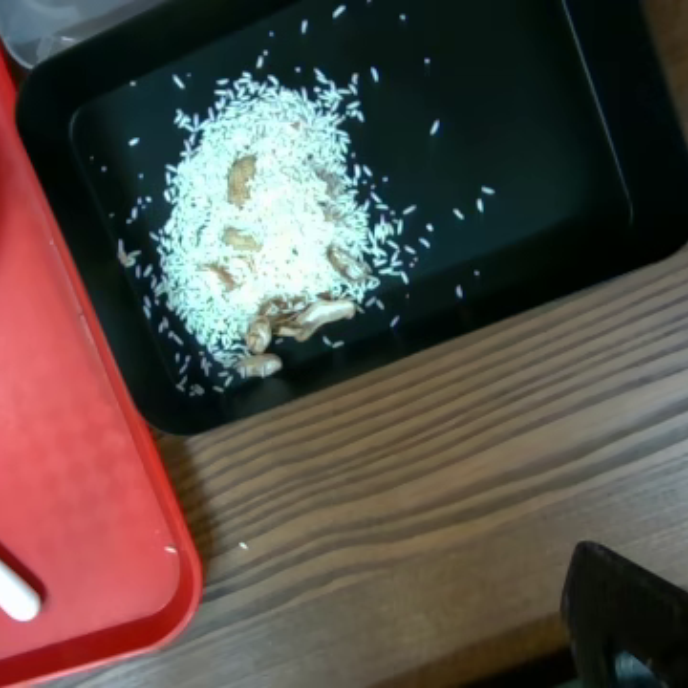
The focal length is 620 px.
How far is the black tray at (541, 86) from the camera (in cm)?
27.6
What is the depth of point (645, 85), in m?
0.266
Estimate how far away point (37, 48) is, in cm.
31.1
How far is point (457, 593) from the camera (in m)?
0.338
